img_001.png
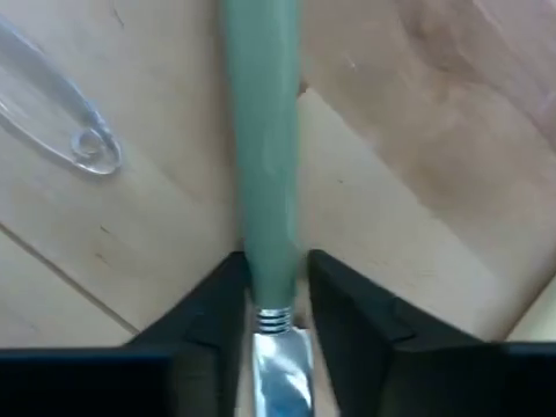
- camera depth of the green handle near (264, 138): 74 millimeters
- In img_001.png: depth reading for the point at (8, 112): 73 millimeters
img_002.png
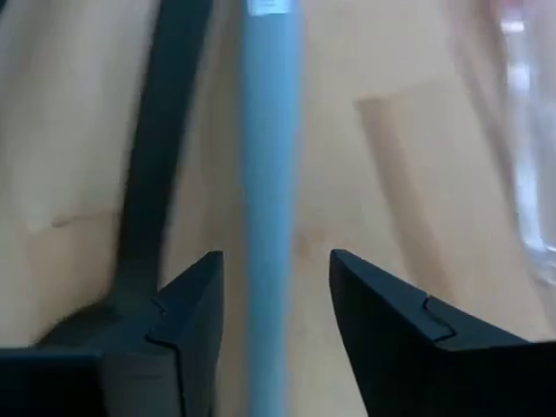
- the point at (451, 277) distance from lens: 142 millimeters
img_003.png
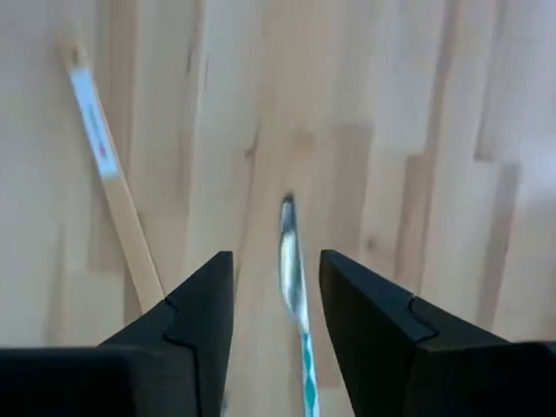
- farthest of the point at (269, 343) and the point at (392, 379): The point at (269, 343)
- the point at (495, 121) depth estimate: 309 millimeters
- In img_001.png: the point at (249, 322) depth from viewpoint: 92 millimeters
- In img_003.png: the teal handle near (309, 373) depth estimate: 310 millimeters
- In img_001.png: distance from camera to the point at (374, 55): 82 millimeters
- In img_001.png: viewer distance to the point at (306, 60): 80 millimeters
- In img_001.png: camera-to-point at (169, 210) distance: 83 millimeters
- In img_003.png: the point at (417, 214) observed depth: 309 millimeters
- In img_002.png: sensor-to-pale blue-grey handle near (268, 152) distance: 131 millimeters
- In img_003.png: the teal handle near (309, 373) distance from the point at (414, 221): 149 millimeters
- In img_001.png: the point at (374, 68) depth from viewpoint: 83 millimeters
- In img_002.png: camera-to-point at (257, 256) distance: 131 millimeters
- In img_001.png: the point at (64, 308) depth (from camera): 84 millimeters
